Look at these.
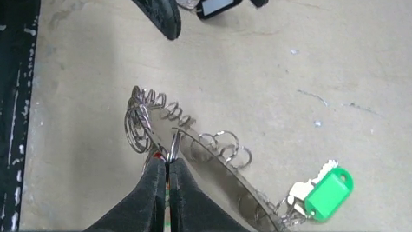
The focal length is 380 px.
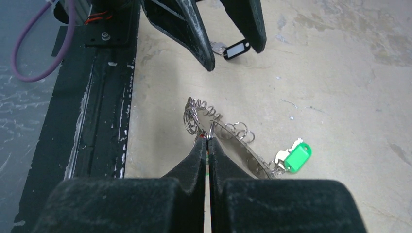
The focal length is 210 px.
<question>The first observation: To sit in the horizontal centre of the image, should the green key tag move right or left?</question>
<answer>left</answer>
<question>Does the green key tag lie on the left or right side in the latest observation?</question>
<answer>right</answer>
